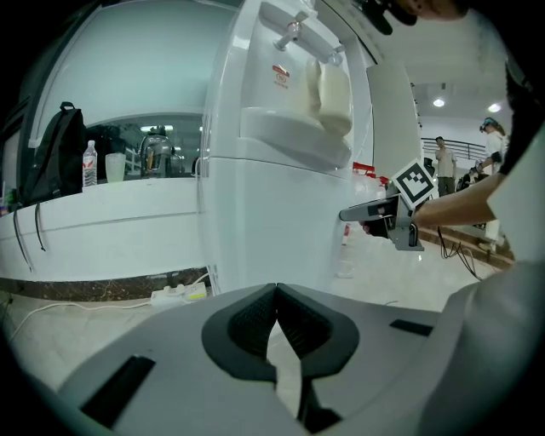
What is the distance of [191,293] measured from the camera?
1.117ft

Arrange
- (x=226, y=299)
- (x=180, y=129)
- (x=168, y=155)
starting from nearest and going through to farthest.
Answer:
(x=226, y=299) → (x=168, y=155) → (x=180, y=129)

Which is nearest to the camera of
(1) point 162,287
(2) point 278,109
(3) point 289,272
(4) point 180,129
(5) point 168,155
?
(2) point 278,109

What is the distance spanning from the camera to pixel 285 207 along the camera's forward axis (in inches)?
6.82

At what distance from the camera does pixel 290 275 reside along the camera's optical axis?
8.36 inches

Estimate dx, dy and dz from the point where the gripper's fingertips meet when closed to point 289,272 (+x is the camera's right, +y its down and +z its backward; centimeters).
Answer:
(1.8, 4.0, -10.0)

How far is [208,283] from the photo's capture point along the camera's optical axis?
39.8 cm

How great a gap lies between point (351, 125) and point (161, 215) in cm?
47.6

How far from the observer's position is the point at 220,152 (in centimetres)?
11.6

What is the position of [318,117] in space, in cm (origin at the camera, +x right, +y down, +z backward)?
(5.3, -12.2, -12.6)

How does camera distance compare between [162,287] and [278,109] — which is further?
[162,287]

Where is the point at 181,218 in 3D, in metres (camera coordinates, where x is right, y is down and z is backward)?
(-0.277, -0.001, -0.336)

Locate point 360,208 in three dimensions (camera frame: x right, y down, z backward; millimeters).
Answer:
(169, -21, -225)

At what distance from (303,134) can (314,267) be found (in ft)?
0.78

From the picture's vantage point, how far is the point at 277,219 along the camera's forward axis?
0.17 metres

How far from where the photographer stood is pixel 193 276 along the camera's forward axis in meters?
0.38

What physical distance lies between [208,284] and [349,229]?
58.8 cm

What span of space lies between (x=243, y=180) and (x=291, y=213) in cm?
8.3

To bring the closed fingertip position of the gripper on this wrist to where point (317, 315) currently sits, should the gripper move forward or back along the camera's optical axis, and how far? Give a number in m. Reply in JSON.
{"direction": "back", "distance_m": 0.049}

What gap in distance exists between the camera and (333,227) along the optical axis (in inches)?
10.16

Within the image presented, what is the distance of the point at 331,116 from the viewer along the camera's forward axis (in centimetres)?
12.3

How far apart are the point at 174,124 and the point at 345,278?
1142mm

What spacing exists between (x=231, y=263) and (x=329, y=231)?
0.654ft

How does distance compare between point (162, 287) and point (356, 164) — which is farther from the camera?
point (356, 164)

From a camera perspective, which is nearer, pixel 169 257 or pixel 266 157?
pixel 266 157

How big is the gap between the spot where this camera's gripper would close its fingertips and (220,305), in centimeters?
5.9

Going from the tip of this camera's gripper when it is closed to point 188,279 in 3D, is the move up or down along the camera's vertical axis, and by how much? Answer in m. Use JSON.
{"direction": "down", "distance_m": 0.156}
